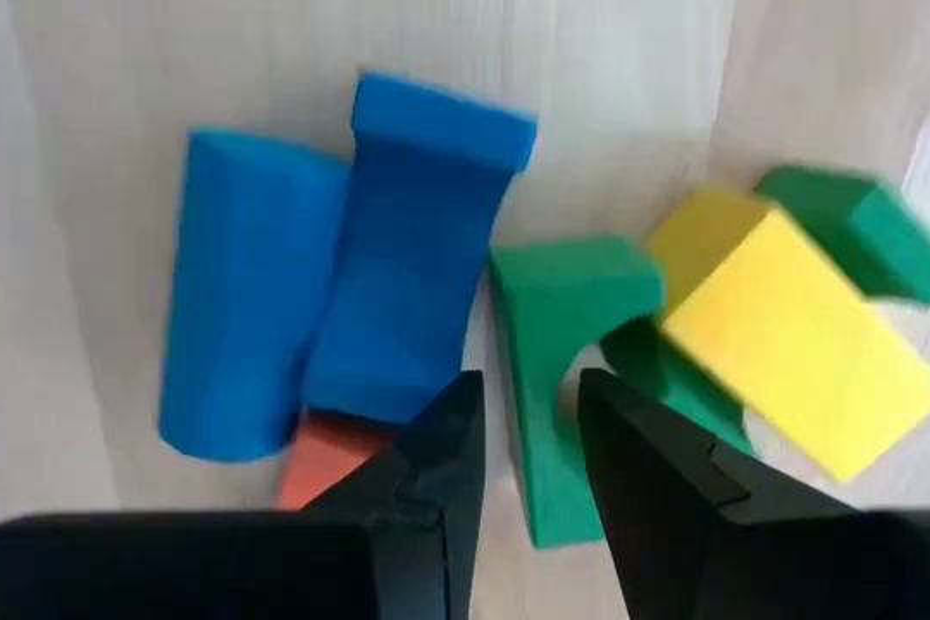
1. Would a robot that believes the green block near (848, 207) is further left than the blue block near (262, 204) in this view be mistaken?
yes
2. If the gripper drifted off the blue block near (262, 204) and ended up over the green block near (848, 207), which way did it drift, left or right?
right
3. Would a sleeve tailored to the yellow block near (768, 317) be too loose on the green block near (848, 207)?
yes
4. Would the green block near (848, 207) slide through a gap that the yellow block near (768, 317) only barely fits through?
yes
